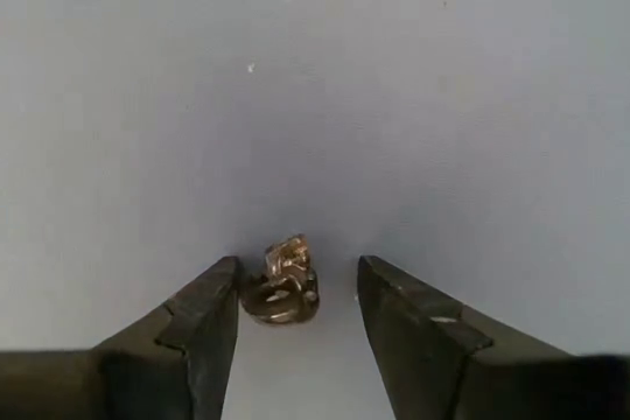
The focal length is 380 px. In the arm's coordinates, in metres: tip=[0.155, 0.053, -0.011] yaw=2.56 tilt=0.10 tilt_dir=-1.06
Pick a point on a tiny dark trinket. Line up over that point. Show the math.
Tiny dark trinket: pixel (279, 291)
Where the gripper would land: (303, 275)
Offset right in the picture ≈ -0.006 m
Offset up in the picture ≈ 0.002 m
Picture right, in the arm's axes = (cos(yaw), sin(yaw)) = (cos(2.56), sin(2.56)) = (-0.836, 0.549)
Picture up, in the arm's axes = (-sin(yaw), cos(yaw)) = (-0.549, -0.836)
Move = offset right × picture right + offset up × picture up = -0.006 × (-0.836, 0.549) + 0.002 × (-0.549, -0.836) = (0.004, -0.005) m
New position = tip + move = (0.155, 0.053) + (0.004, -0.005) = (0.159, 0.048) m
Length of the move = √(0.004² + (-0.005)²) = 0.006 m
Already lined up (within 0.02 m)? 0.006 < 0.02, so yes
